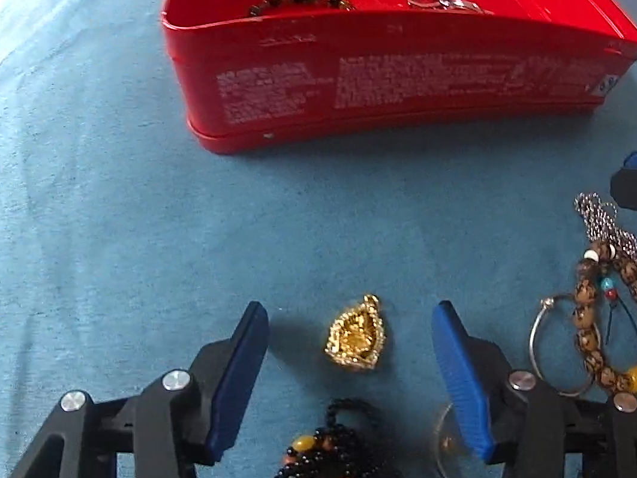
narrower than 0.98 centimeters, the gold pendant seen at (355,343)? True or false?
false
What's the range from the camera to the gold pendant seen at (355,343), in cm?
around 12.8 centimeters
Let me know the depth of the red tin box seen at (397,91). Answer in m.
around 0.146 meters
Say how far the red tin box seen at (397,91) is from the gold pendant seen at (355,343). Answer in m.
around 0.101 meters
